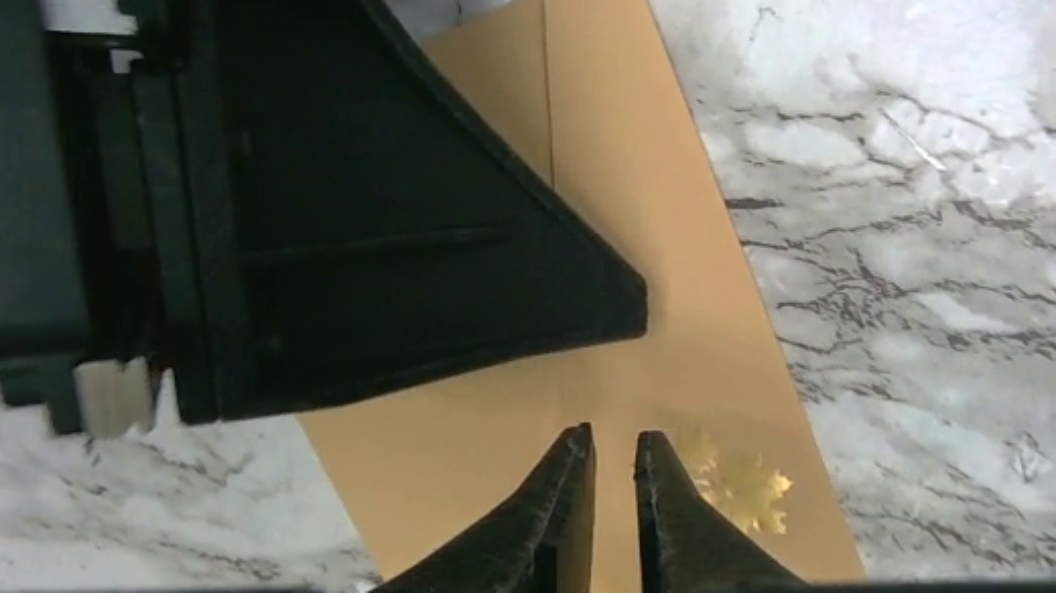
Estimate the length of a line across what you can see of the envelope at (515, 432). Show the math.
Real size ≈ 11.0 cm
Opposite edges: (342, 499), (772, 335)
Apparent size = √((772 - 342)² + (499 - 335)²) = 460 px
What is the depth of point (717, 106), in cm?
16.2
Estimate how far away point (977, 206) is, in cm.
16.3
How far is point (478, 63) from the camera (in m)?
0.16
